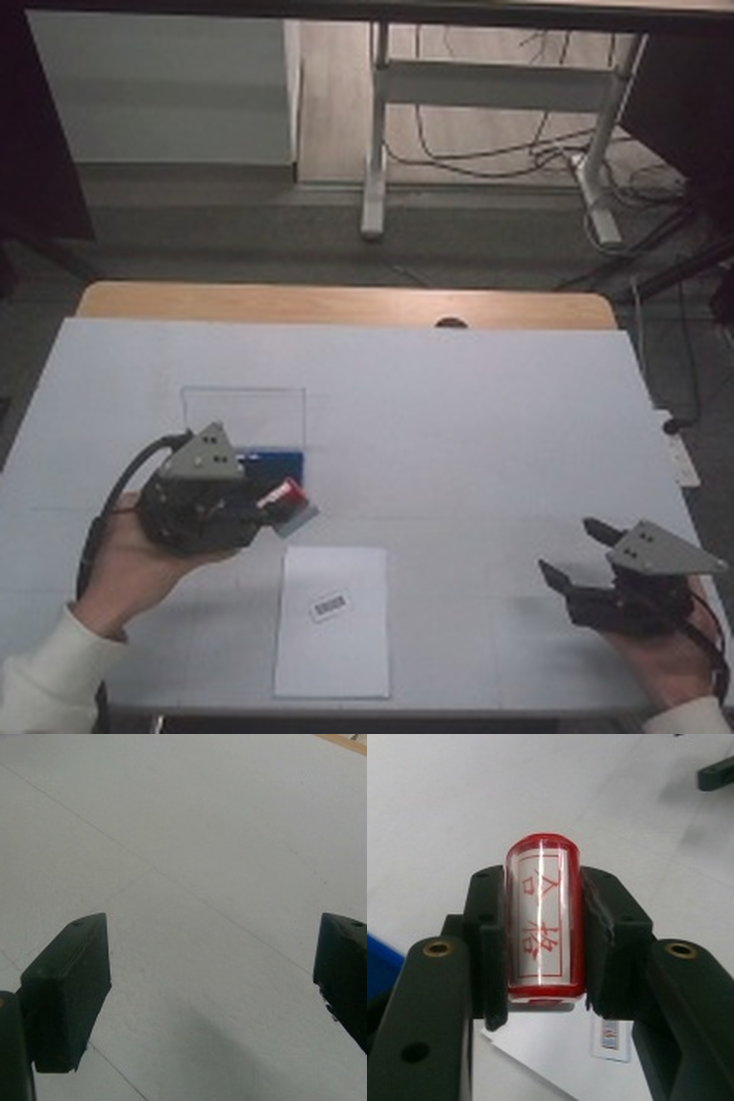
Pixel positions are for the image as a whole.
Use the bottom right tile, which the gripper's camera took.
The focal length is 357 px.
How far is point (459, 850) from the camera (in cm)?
29.9
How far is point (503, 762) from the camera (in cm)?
36.9
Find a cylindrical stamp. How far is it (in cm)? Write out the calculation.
Pixel: (541, 920)
Edge pixels: (542, 833), (546, 998)
Size in pixels = √((546 − 542)² + (998 − 833)²) = 165 px
Real size ≈ 4.9 cm
Distance from the camera = focal length × real size / size in pixels = 357 × 4.9 / 165 = 10.6 cm
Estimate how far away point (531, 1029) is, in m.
0.219
